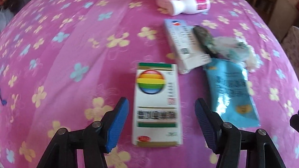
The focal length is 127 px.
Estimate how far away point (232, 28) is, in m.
0.301
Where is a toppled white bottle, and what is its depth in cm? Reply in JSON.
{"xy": [190, 5], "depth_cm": 27.4}
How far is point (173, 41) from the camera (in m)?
0.210
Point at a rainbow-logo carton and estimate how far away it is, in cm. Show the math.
Pixel: (156, 106)
Opposite edges: (133, 104), (180, 104)
Span in pixels = 180 - 133 = 47 px
Real span ≈ 5.1 cm
Distance from the camera = focal length * real span / span in pixels = 127 * 5.1 / 47 = 13.8 cm
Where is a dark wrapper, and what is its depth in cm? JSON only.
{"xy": [204, 40], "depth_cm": 20.1}
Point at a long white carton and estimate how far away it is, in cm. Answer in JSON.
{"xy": [184, 46], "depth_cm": 20.2}
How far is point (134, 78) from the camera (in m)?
0.181
